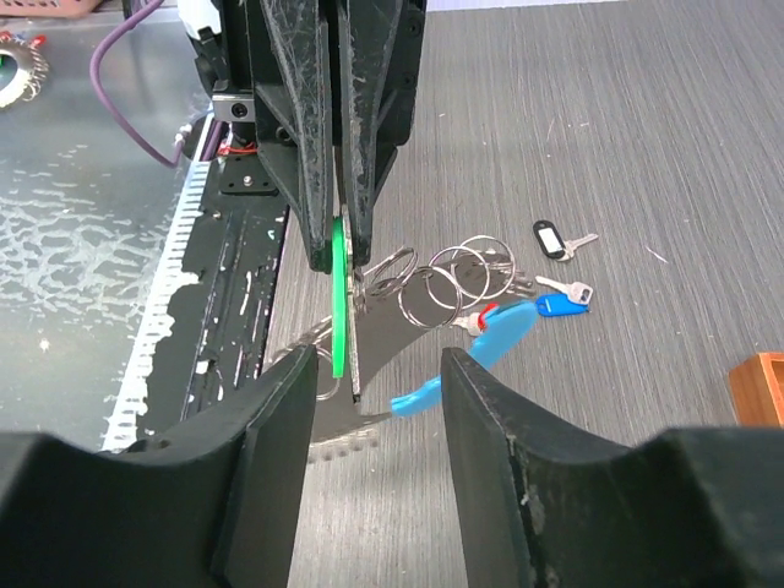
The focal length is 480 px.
how far and which way, in camera directions (left/right, up/down, forward/back), is the green tag located at (337, 300) from the blue-tagged key located at (561, 303)? Measure in inches. No need to be exact. Use signs: + is right and up and forward.
-7, 0, -13
Is the black-tagged key located at (551, 240) positioned nearer to the camera than the green tag located at (337, 300), or farther away from it? Answer with closer or farther.
farther
Keeping the black-tagged key located at (551, 240) where it is, which way must the green tag located at (337, 300) be moved to reach it, right or left?
right
